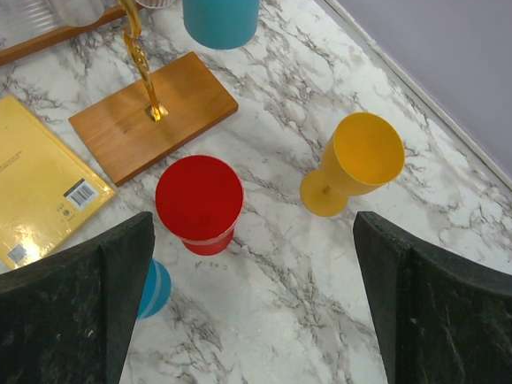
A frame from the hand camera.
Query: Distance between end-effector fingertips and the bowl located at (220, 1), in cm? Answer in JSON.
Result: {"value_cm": 25.2}
